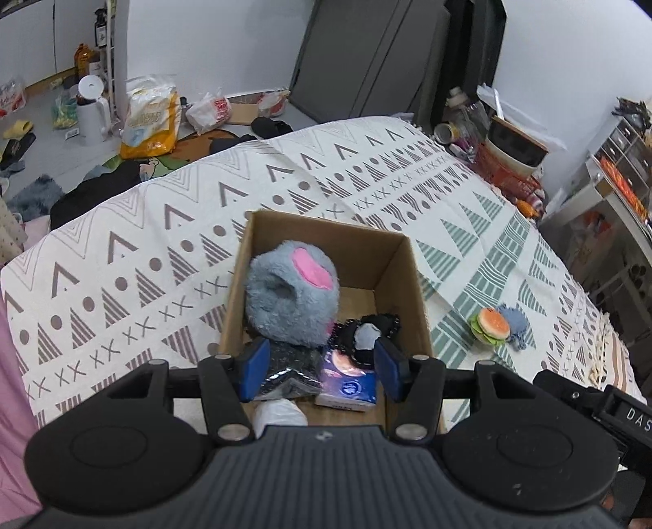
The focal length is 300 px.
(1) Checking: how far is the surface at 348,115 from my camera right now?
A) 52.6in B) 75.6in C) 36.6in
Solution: A) 52.6in
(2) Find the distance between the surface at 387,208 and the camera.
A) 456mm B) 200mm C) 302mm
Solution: A) 456mm
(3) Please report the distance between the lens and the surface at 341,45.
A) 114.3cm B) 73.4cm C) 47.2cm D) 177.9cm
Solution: A) 114.3cm
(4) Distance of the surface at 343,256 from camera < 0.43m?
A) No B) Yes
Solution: B) Yes
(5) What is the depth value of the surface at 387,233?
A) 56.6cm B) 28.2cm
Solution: B) 28.2cm
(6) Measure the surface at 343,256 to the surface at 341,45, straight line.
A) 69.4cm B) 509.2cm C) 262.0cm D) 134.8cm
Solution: D) 134.8cm
